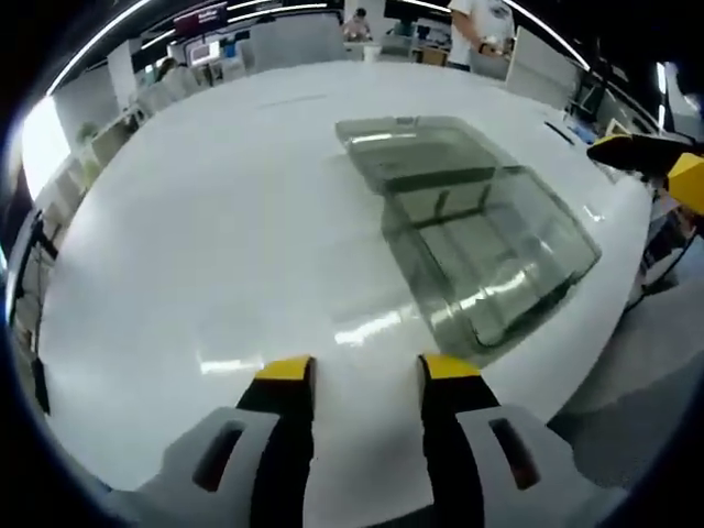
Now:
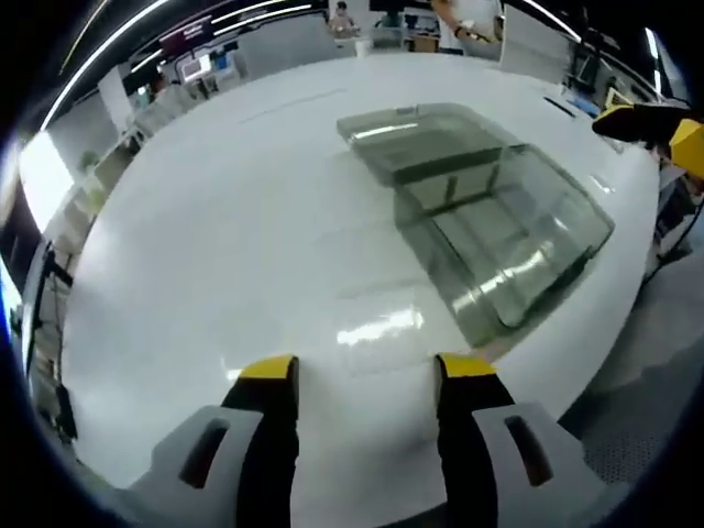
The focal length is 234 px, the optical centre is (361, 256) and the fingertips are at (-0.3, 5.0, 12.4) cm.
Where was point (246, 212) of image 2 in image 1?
[237, 205]
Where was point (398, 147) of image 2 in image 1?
[394, 156]
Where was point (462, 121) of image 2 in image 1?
[460, 136]
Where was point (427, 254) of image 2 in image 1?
[410, 265]
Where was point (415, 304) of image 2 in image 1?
[394, 314]
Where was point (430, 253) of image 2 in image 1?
[413, 264]
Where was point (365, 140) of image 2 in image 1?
[362, 145]
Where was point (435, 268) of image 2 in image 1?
[416, 280]
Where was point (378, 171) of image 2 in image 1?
[372, 178]
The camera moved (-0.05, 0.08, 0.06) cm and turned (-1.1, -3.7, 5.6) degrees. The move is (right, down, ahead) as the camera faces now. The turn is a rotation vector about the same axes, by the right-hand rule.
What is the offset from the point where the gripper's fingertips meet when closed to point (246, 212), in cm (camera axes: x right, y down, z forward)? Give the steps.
In image 1: (237, 205)
Lens distortion: too large to triangulate
Estimated depth ≈ 20.6 cm
Right of the camera ≈ -11.2 cm
Down from the camera ≈ -4.2 cm
From the fingertips = (right, down, depth) - fingertips = (-11.2, -4.2, 20.6) - (-0.3, 5.0, 12.4) = (-10.9, -9.2, 8.2) cm
Between the fingers? no
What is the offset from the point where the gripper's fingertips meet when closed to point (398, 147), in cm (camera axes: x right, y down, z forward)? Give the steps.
In image 1: (394, 156)
Lens distortion: small
With the camera's turn undone = (394, 156) rotated by (1.1, 3.7, -5.6) degrees = (400, 146)
Parallax in x = 400 - 398 = 2 px, too small to triangulate
Estimated depth ≈ 19.2 cm
Right of the camera ≈ 3.3 cm
Down from the camera ≈ -9.7 cm
From the fingertips = (right, down, depth) - fingertips = (3.3, -9.7, 19.2) - (-0.3, 5.0, 12.4) = (3.6, -14.7, 6.8) cm
Between the fingers? no
